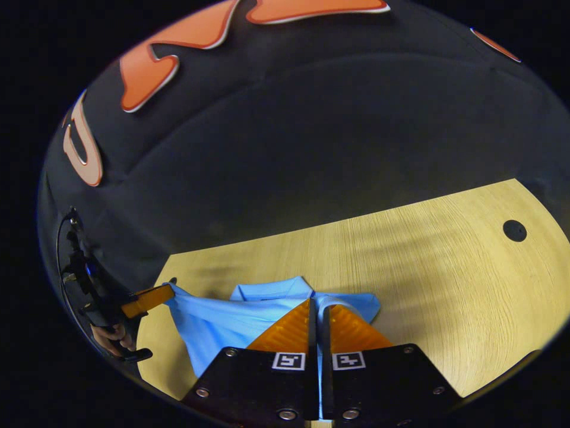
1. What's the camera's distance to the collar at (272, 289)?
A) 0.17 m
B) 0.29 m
B
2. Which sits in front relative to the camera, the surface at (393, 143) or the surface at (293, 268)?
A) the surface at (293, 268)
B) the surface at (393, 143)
B
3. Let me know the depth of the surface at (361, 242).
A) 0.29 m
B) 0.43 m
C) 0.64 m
A
